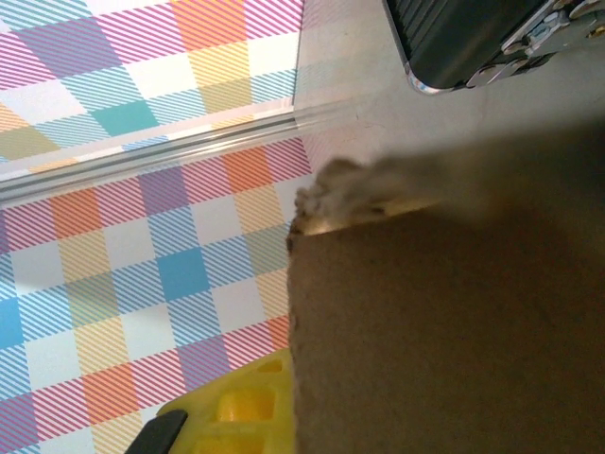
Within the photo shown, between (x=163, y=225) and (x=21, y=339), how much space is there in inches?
12.84

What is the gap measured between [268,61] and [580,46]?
510 mm

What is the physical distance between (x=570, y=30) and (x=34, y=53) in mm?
548

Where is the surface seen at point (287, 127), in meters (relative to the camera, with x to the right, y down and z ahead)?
(-0.021, -0.210, 0.774)

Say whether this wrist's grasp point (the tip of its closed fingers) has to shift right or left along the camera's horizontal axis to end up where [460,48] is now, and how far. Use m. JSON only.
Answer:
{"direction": "right", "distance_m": 0.053}

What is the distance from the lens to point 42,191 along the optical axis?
2.375 ft

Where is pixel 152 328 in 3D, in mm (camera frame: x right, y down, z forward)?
(-274, 189, 698)

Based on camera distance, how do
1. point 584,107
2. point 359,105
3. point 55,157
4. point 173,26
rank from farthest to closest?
point 55,157
point 173,26
point 359,105
point 584,107

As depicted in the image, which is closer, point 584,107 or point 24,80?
point 584,107

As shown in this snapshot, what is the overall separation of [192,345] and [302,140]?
44.5 centimetres

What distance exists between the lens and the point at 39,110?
546 mm

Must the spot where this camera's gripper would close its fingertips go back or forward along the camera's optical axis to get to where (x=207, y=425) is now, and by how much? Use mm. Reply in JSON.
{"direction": "back", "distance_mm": 33}

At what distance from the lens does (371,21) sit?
312mm

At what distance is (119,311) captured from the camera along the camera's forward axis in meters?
0.70

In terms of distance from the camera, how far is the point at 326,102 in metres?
0.51

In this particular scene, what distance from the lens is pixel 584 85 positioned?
14.9 cm

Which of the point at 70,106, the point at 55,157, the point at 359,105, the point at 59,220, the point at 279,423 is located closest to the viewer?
the point at 279,423

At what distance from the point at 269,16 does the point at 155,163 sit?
385mm

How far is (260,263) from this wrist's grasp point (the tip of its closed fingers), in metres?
0.65

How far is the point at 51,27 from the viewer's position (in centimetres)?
42.2

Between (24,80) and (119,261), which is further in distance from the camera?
(119,261)

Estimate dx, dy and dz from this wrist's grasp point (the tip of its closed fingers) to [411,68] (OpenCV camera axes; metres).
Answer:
(0.043, -0.098, 0.053)

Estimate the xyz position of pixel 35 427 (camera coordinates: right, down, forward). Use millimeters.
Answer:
(-465, 353, 652)

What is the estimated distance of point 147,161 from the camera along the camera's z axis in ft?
2.42

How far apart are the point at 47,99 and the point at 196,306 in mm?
416

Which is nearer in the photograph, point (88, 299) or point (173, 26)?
point (173, 26)

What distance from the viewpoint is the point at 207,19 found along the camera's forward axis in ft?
1.55
